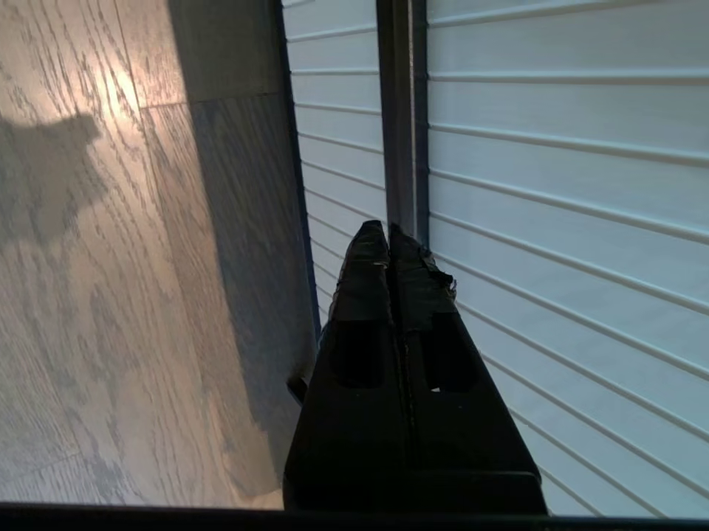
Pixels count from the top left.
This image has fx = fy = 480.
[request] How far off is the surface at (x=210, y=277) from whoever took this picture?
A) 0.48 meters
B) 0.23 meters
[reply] A
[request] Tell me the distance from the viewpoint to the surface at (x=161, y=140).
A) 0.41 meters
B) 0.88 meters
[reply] A
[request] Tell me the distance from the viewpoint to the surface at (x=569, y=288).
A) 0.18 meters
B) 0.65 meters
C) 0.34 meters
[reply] A
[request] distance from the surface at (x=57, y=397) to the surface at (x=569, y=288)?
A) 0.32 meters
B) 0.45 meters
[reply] B
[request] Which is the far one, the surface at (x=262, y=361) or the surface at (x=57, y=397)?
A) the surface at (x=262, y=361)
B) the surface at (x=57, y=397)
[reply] A
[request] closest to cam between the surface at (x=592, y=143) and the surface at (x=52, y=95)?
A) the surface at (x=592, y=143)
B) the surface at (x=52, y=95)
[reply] A
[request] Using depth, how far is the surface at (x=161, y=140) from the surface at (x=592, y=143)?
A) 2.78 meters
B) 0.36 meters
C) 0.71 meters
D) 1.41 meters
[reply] B
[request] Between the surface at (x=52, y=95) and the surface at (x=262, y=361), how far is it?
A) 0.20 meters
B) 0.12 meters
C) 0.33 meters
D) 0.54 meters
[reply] C
